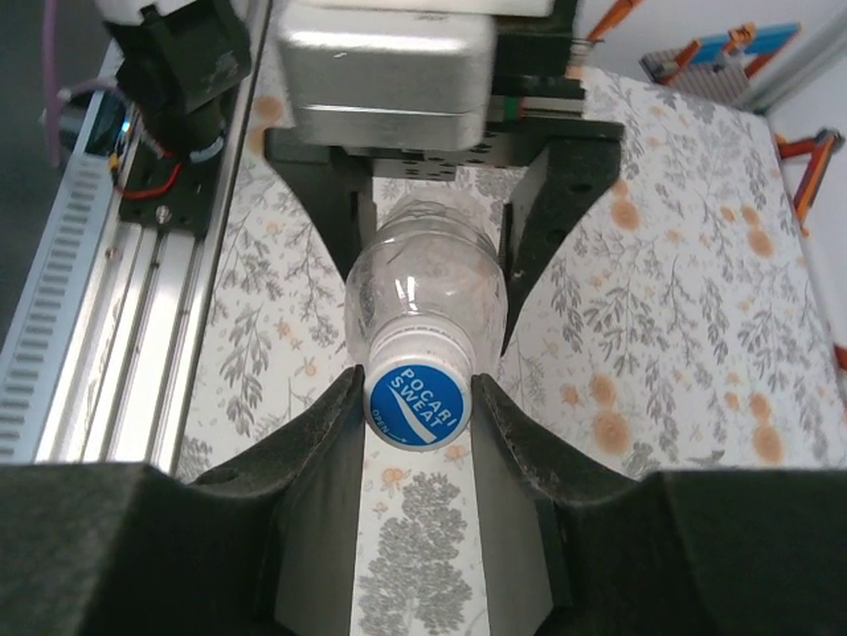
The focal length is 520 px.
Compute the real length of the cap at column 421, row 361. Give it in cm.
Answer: around 3.8 centimeters
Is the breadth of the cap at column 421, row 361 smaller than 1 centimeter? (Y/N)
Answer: N
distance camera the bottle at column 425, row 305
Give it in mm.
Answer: around 162 millimeters
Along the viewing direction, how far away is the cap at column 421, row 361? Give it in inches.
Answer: around 5.2 inches
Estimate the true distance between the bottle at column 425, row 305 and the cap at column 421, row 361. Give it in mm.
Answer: around 33 millimeters
